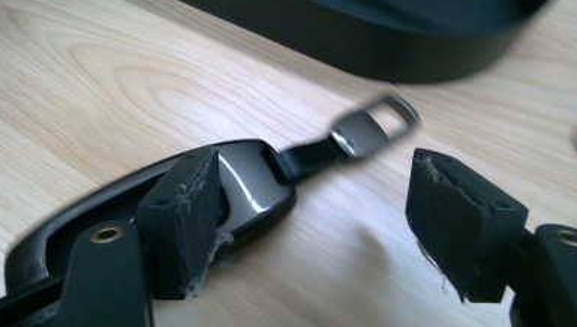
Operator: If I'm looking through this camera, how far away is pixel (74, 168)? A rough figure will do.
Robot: 0.12m.
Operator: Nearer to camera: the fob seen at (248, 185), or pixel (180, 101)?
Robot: The fob seen at (248, 185) is closer to the camera.
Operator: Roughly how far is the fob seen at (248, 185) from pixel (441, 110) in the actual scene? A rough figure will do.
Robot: 0.10m
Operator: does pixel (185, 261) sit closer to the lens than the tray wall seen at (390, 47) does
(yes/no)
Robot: yes
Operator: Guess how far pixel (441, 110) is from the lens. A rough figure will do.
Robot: Close to 0.15m.
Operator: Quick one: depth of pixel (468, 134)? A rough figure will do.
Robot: Estimated at 0.14m.
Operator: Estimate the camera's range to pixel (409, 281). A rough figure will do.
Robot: About 0.11m.
